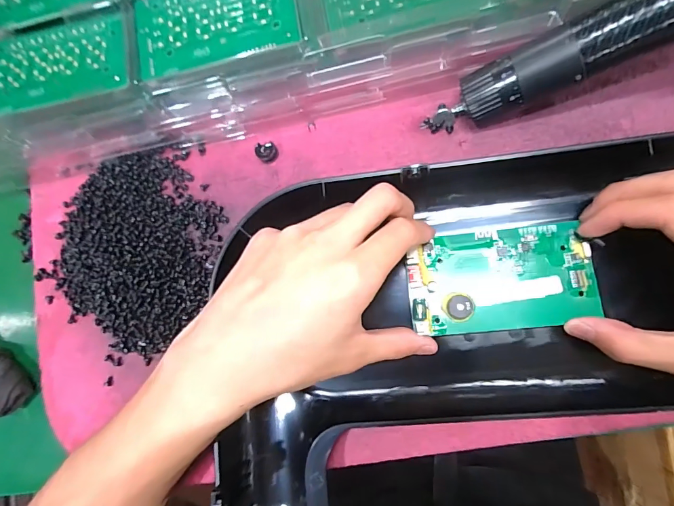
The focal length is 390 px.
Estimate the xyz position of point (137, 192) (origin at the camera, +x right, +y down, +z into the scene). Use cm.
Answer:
(-14.2, -4.3, 28.0)

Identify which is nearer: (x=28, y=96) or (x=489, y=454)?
(x=28, y=96)

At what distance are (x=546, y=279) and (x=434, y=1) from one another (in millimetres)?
187

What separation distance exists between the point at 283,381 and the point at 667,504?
527mm

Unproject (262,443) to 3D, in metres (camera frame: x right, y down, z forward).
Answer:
(-0.046, 0.117, 0.242)

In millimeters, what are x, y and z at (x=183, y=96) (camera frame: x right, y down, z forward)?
(-99, -101, 254)

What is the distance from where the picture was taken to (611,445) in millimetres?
547

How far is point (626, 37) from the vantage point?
0.662 feet

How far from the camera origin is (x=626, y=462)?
1.696 ft

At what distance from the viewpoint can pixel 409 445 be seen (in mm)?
240

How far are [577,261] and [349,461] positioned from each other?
0.600ft

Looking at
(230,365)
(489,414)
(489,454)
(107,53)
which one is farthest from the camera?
(489,454)

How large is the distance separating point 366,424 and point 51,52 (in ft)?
1.036

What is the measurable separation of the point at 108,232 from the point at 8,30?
0.153 meters

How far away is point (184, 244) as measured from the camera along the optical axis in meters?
0.274

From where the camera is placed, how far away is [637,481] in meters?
0.496

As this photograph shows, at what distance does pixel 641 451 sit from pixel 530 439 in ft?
1.258

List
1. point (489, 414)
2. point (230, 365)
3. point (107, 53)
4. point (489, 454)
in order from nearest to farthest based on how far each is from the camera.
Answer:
point (230, 365) → point (489, 414) → point (107, 53) → point (489, 454)

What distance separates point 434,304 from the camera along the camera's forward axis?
24.0cm

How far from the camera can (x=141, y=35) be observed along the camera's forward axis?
254 millimetres

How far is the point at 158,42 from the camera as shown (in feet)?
0.826

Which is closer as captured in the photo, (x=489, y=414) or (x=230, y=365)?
(x=230, y=365)

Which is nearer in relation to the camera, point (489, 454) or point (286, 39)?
point (286, 39)
